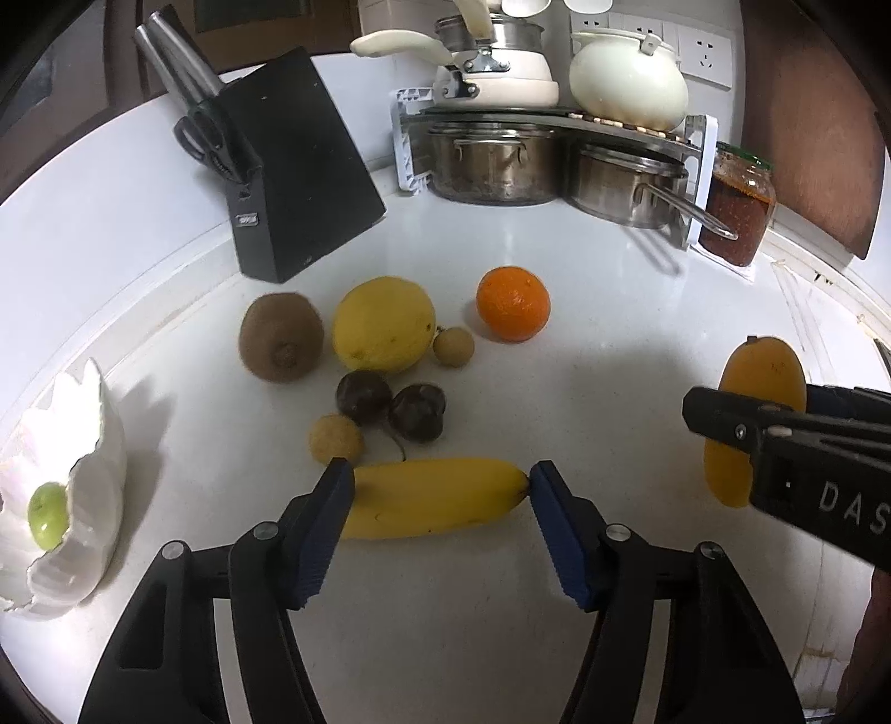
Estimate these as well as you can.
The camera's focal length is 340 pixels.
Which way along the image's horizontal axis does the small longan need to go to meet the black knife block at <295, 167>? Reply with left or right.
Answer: left
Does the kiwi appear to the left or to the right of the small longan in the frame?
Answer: left
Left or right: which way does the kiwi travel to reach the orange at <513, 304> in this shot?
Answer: right
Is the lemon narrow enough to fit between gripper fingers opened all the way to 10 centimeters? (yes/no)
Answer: yes
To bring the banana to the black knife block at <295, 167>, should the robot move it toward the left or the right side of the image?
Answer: left
